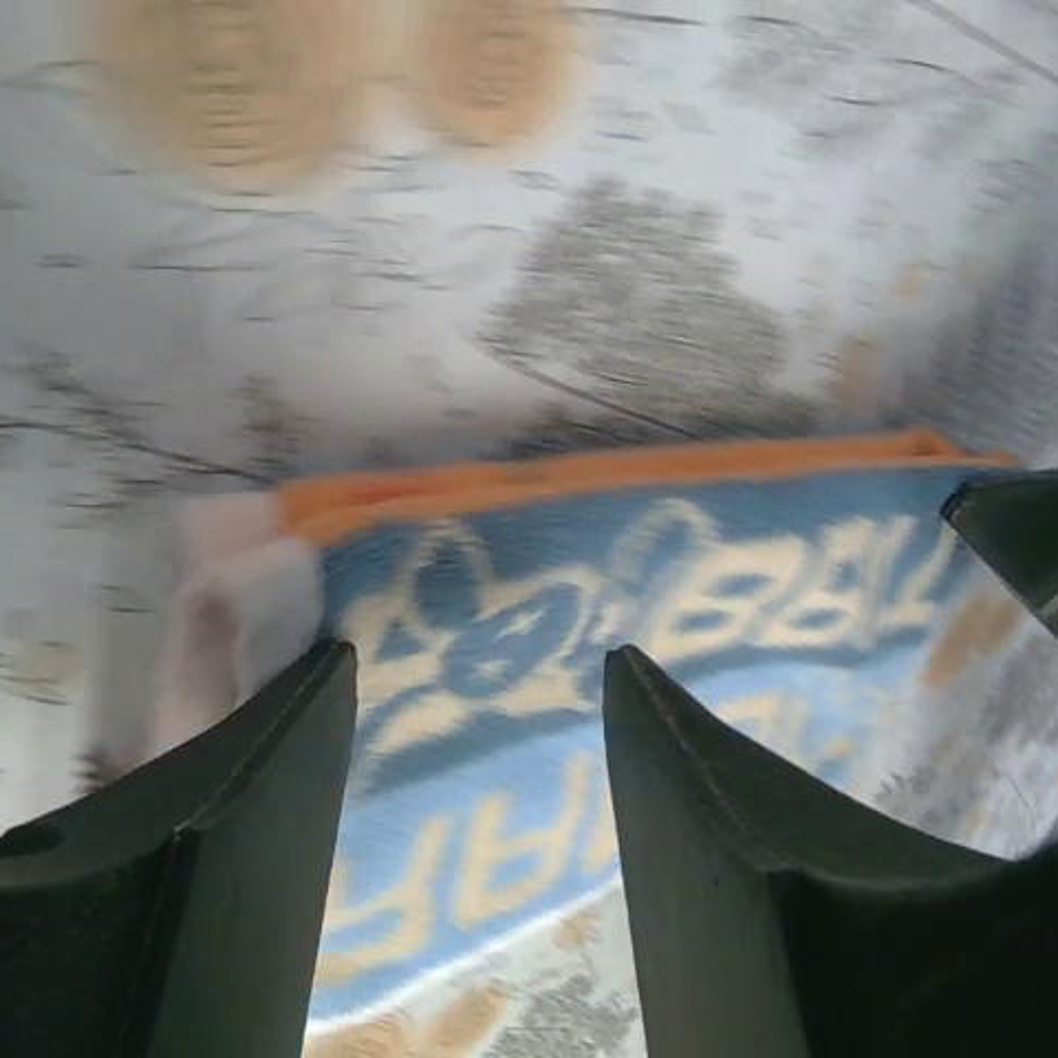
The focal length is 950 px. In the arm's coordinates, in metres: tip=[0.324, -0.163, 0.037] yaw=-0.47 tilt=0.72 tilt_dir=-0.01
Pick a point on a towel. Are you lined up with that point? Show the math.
Towel: at (759, 556)
Where the gripper would land if lowered vertically: (386, 584)
Error right in the image ≈ 0.100 m
Error up in the image ≈ -0.031 m (as if seen from straight overhead; perspective puts the point's pixel above the landing spot)
Image right, in the arm's axes = (cos(yaw), sin(yaw)) = (cos(-0.47), sin(-0.47)) = (0.892, -0.453)
Image up, in the arm's axes = (-sin(yaw), cos(yaw)) = (0.453, 0.892)
Move = error right · image right + error up · image up = 0.100 · (0.892, -0.453) + (-0.031) · (0.453, 0.892) = (0.075, -0.073) m
New position = tip + move = (0.324, -0.163) + (0.075, -0.073) = (0.399, -0.236) m
Distance to move = √(0.075² + (-0.073)²) = 0.105 m
Lined up (within 0.02 m)? 0.105 ≥ 0.02, so no
